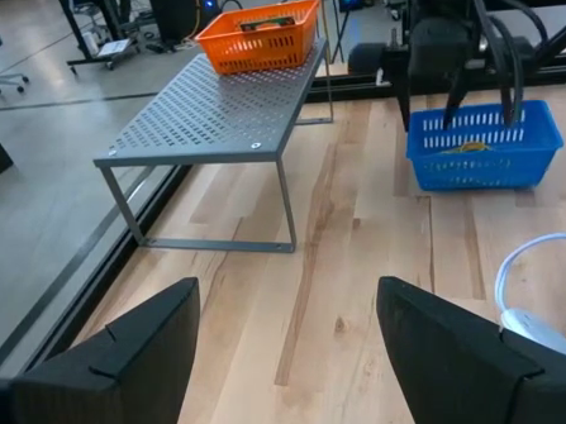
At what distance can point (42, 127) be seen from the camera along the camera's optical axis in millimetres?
3253

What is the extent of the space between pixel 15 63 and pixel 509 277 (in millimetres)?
5821

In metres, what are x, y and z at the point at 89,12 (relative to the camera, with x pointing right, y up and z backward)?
(-1.944, 2.008, -3.989)

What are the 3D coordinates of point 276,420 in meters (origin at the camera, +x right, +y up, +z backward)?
(-0.005, -0.168, -0.324)

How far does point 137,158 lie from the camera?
16.90 inches

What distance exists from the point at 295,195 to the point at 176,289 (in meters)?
0.464

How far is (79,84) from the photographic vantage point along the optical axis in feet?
12.757

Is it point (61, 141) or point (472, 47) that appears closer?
point (472, 47)

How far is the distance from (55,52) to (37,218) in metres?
3.633

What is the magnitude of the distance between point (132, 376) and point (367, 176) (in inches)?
20.57

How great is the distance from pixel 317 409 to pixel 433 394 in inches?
10.78

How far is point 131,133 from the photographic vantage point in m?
0.477

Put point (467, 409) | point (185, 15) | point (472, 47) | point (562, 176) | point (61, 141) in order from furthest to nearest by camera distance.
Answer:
point (185, 15)
point (61, 141)
point (562, 176)
point (472, 47)
point (467, 409)

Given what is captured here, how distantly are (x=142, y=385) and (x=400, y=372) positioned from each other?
5.9cm

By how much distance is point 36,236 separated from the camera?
6.922ft

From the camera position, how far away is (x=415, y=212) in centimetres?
48.9

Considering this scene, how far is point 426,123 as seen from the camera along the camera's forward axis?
552 mm

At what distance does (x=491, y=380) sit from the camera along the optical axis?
6.6 cm

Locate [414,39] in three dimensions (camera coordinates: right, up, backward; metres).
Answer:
(0.126, 0.166, -0.405)

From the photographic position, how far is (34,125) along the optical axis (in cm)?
331.1

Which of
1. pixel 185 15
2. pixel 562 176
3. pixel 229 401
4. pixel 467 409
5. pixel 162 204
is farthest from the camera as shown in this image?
pixel 185 15

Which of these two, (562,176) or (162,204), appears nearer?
(562,176)

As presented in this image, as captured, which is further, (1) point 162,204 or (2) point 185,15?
(2) point 185,15
